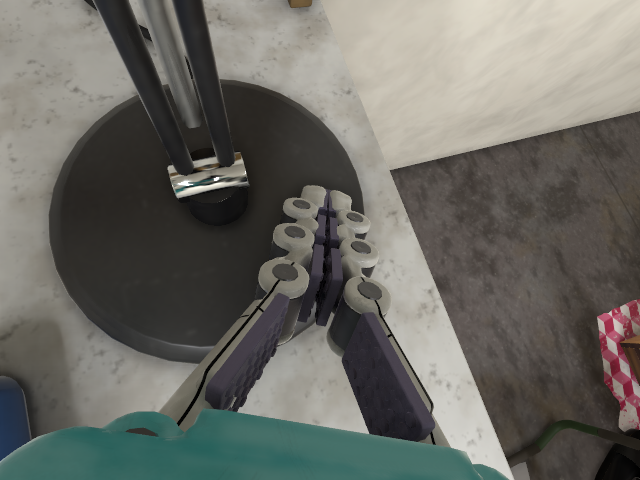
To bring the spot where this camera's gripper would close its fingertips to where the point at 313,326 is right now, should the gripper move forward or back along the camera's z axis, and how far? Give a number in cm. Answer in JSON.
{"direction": "forward", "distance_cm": 3.0}

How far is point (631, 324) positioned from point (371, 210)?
60.17 inches

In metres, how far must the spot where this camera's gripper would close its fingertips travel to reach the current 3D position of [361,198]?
0.050

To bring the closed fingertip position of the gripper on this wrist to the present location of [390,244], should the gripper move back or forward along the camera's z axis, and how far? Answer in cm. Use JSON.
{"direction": "forward", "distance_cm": 5.1}

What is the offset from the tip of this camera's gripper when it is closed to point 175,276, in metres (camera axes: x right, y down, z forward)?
(-0.073, 0.026, 0.006)

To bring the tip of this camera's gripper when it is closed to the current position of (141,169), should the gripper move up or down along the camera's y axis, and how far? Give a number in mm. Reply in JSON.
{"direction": "up", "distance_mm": 30}

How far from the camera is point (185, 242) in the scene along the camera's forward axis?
0.523 feet

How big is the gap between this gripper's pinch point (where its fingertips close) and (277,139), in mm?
68

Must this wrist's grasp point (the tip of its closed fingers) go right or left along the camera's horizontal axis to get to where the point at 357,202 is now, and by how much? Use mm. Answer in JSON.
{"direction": "right", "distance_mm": 21}

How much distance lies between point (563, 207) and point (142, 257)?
1553mm

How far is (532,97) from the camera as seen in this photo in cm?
96.8

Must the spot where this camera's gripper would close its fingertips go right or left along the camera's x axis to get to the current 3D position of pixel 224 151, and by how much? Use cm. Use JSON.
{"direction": "left", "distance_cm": 4.1}

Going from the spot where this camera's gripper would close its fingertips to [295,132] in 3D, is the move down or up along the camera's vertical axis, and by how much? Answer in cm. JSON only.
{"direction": "up", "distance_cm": 5.7}

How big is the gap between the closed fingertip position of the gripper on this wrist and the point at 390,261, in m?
0.069

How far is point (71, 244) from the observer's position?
0.153m

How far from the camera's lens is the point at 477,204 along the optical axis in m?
1.201

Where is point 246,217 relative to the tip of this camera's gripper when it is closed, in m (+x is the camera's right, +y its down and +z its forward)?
(-0.040, -0.004, 0.018)

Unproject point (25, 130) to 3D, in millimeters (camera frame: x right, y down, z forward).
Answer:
(-172, -64, 182)

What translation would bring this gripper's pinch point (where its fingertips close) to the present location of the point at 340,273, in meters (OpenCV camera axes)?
(0.006, 0.019, -0.049)

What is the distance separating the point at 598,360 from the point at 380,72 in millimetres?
1254
